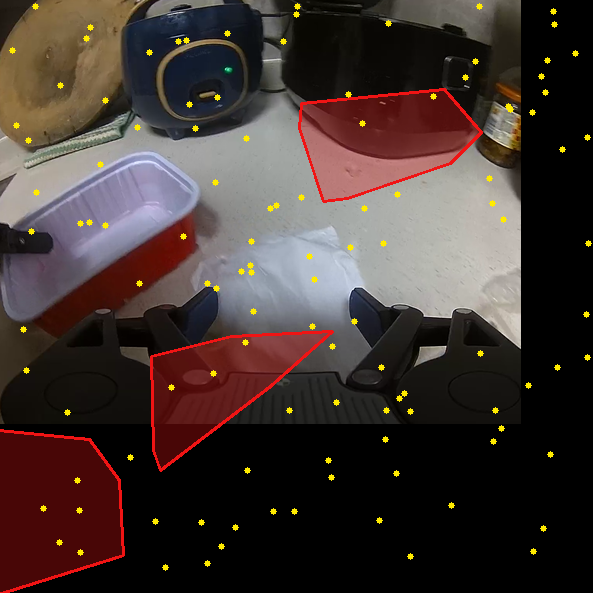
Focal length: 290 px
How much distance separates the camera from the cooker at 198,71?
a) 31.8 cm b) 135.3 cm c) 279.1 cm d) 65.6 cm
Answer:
a) 31.8 cm
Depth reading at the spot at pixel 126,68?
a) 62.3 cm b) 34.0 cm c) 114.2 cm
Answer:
b) 34.0 cm
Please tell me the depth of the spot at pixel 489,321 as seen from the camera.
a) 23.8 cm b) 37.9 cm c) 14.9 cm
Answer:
c) 14.9 cm
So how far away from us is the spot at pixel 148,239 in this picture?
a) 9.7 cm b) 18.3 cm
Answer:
b) 18.3 cm
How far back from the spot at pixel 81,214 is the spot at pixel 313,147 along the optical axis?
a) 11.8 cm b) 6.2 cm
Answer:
a) 11.8 cm
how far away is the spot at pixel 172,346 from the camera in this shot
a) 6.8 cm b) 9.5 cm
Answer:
a) 6.8 cm
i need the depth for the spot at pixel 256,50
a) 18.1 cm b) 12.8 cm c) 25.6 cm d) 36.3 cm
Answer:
d) 36.3 cm
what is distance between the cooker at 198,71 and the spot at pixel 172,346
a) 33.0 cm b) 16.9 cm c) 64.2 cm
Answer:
a) 33.0 cm
